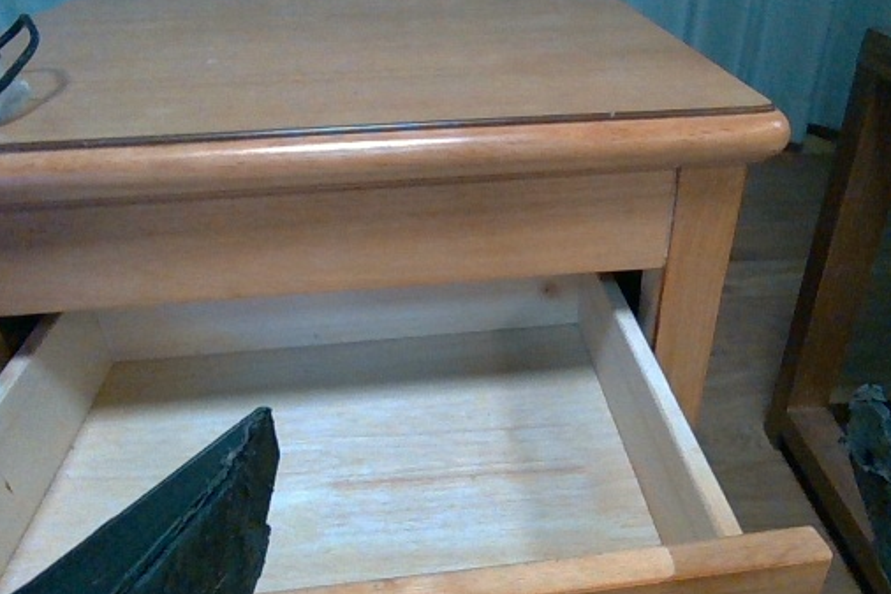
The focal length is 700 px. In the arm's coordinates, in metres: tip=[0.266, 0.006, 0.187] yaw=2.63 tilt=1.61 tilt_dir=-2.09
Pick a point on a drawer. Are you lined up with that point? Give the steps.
Drawer: at (634, 420)
Going straight down, the gripper lands: below the image
Gap right in the image ≈ 0.063 m
Gap up in the image ≈ 0.226 m
Image right, in the arm's axes = (cos(yaw), sin(yaw)) = (cos(2.63), sin(2.63)) = (-0.872, 0.490)
Image up, in the arm's axes = (-sin(yaw), cos(yaw)) = (-0.490, -0.872)
Move = gap right × image right + gap up × image up = 0.063 × (-0.872, 0.490) + 0.226 × (-0.490, -0.872) = (-0.166, -0.166) m
Goal = tip + move = (0.266, 0.006) + (-0.166, -0.166) = (0.100, -0.160) m
Length of the move = √((-0.166)² + (-0.166)²) = 0.235 m
Lined up (within 0.02 m)? 0.235 ≥ 0.02, so no
